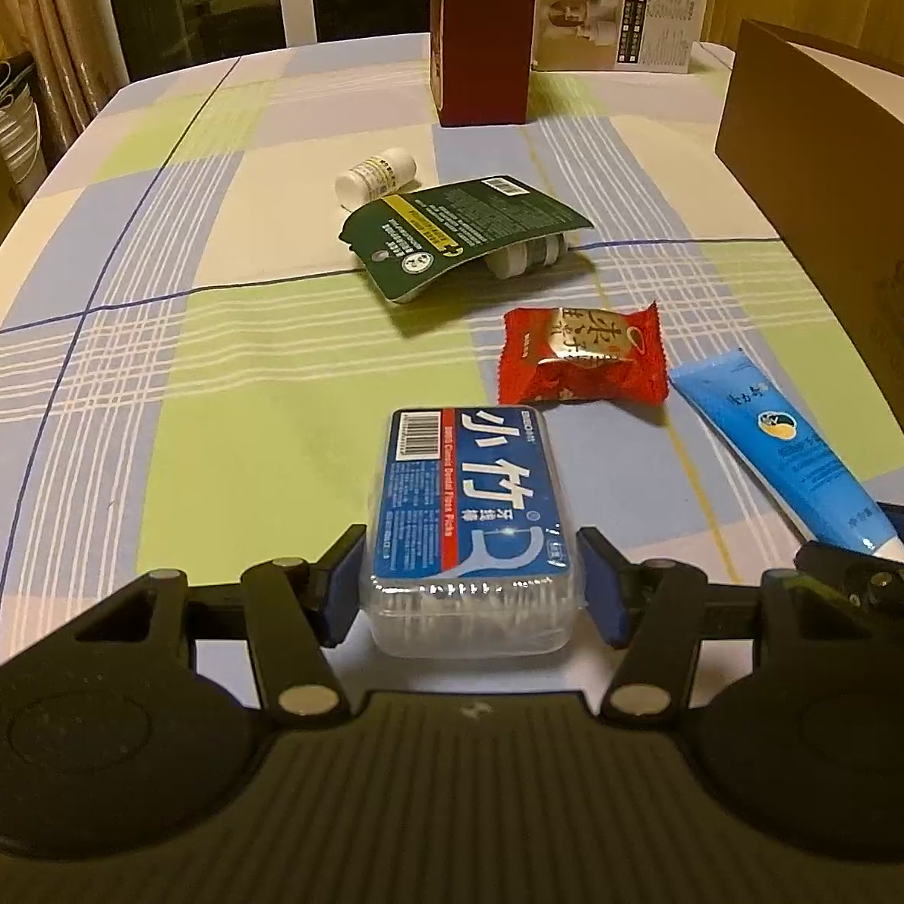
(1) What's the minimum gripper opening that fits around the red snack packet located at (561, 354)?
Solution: 0.037 m
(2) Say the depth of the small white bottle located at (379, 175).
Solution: 0.310 m
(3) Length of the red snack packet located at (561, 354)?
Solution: 0.066 m
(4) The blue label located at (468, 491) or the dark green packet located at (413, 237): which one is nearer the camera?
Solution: the blue label
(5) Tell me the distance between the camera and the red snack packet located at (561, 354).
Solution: 0.219 m
